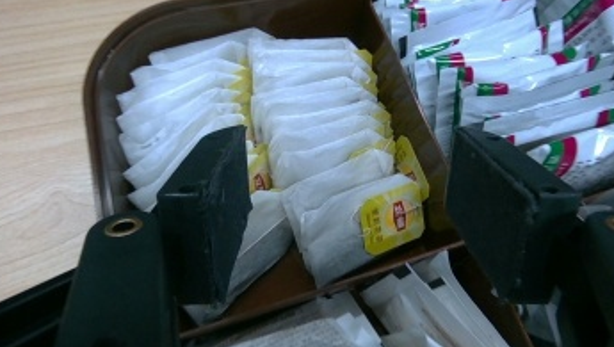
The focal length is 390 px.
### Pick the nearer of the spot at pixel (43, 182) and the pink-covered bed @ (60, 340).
no pink-covered bed in view

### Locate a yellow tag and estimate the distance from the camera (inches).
(392, 219), 6.7 inches

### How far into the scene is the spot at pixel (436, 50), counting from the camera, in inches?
6.8 inches

